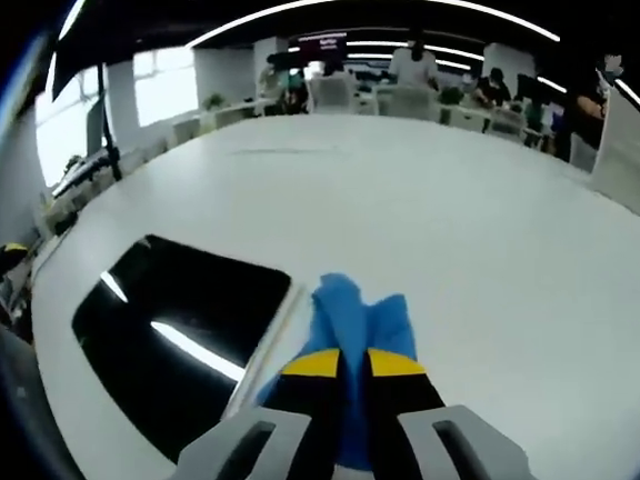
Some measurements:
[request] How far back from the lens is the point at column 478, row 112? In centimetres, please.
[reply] The camera is 190.4 cm from the point at column 478, row 112.
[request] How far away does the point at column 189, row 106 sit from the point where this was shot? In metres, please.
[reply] Its depth is about 4.003 m.
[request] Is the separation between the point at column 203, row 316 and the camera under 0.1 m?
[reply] No.
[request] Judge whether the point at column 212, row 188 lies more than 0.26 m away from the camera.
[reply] Yes.
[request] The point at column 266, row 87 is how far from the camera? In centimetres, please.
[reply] Around 367.2 cm.
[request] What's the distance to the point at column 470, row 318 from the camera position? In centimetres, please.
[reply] I'd estimate 13.0 cm.
